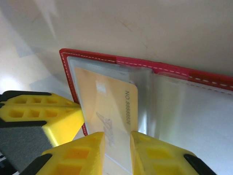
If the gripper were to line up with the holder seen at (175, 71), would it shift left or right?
right
